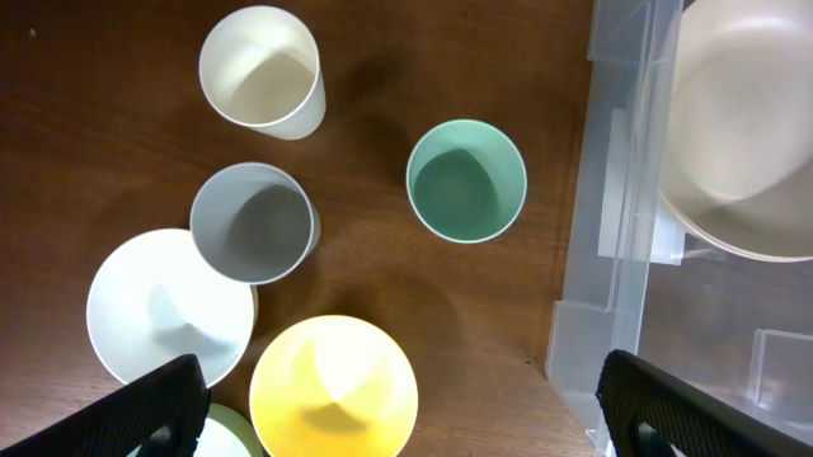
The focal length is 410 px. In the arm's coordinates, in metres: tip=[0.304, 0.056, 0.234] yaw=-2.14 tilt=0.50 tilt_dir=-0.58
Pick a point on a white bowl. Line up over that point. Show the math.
White bowl: pixel (170, 310)
Where the gripper would land: (404, 284)
Gap right in the image ~ -0.191 m
Gap up in the image ~ -0.022 m
Image right, in the arm's axes = (cos(yaw), sin(yaw)) = (cos(-2.14), sin(-2.14)) = (-0.539, -0.842)
Image up, in the arm's axes = (-sin(yaw), cos(yaw)) = (0.842, -0.539)
Move = gap right * image right + gap up * image up = -0.191 * (-0.539, -0.842) + (-0.022) * (0.842, -0.539) = (0.084, 0.173) m
New position = tip + move = (0.304, 0.056) + (0.084, 0.173) = (0.388, 0.229) m
Length of the move = sqrt(0.084**2 + 0.173**2) = 0.192 m
Already lined up (within 0.02 m)? 0.192 >= 0.02, so no
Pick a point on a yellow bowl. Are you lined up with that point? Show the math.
Yellow bowl: pixel (334, 386)
Where the gripper would land: (404, 284)
Gap right in the image ~ -0.057 m
Gap up in the image ~ -0.084 m
Image right, in the arm's axes = (cos(yaw), sin(yaw)) = (cos(-2.14), sin(-2.14)) = (-0.539, -0.842)
Image up, in the arm's axes = (-sin(yaw), cos(yaw)) = (0.842, -0.539)
Move = gap right * image right + gap up * image up = -0.057 * (-0.539, -0.842) + (-0.084) * (0.842, -0.539) = (-0.040, 0.093) m
New position = tip + move = (0.304, 0.056) + (-0.040, 0.093) = (0.264, 0.149) m
Length of the move = sqrt((-0.040)**2 + 0.093**2) = 0.101 m
Lined up (within 0.02 m)? 0.101 >= 0.02, so no
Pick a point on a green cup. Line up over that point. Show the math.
Green cup: pixel (466, 178)
Where the gripper would land: (404, 284)
Gap right in the image ~ 0.050 m
Gap up in the image ~ 0.087 m
Image right, in the arm's axes = (cos(yaw), sin(yaw)) = (cos(-2.14), sin(-2.14)) = (-0.539, -0.842)
Image up, in the arm's axes = (-sin(yaw), cos(yaw)) = (0.842, -0.539)
Move = gap right * image right + gap up * image up = 0.050 * (-0.539, -0.842) + 0.087 * (0.842, -0.539) = (0.046, -0.089) m
New position = tip + move = (0.304, 0.056) + (0.046, -0.089) = (0.350, -0.033) m
Length of the move = sqrt(0.046**2 + (-0.089)**2) = 0.100 m
Already lined up (within 0.02 m)? 0.100 >= 0.02, so no
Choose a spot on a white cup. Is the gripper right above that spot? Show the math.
White cup: pixel (258, 64)
Where the gripper would land: (404, 284)
Gap right in the image ~ -0.113 m
Gap up in the image ~ 0.169 m
Image right, in the arm's axes = (cos(yaw), sin(yaw)) = (cos(-2.14), sin(-2.14)) = (-0.539, -0.842)
Image up, in the arm's axes = (-sin(yaw), cos(yaw)) = (0.842, -0.539)
Move = gap right * image right + gap up * image up = -0.113 * (-0.539, -0.842) + 0.169 * (0.842, -0.539) = (0.203, 0.004) m
New position = tip + move = (0.304, 0.056) + (0.203, 0.004) = (0.507, 0.060) m
Length of the move = sqrt(0.203**2 + 0.004**2) = 0.203 m
Lined up (within 0.02 m)? 0.203 >= 0.02, so no
